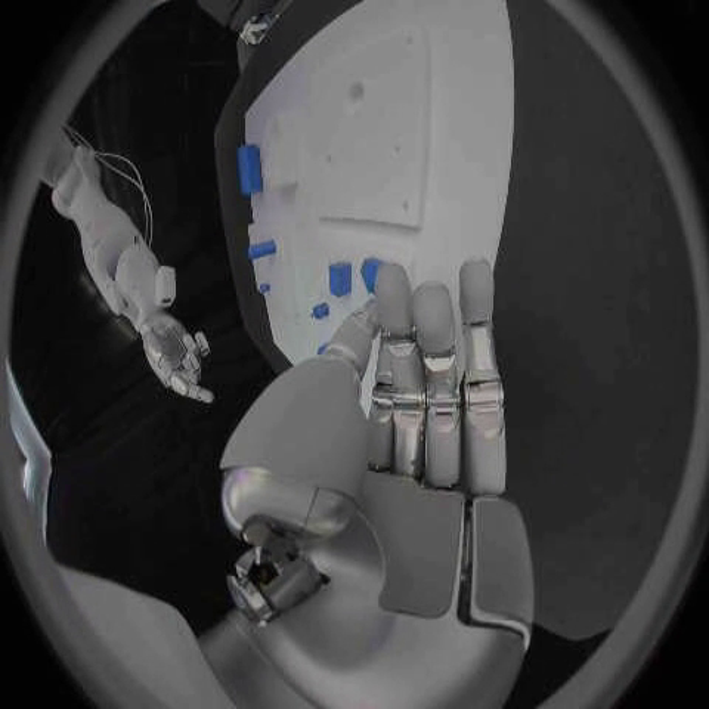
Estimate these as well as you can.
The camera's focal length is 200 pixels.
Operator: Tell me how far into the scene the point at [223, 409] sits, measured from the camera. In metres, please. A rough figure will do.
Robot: 0.66
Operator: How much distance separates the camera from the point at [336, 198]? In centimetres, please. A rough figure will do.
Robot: 15
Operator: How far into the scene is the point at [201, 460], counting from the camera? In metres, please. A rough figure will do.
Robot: 0.53
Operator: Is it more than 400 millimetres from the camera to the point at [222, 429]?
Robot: yes
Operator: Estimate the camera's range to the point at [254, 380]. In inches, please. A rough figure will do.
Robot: 30
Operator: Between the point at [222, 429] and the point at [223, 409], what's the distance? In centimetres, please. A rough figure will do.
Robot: 7
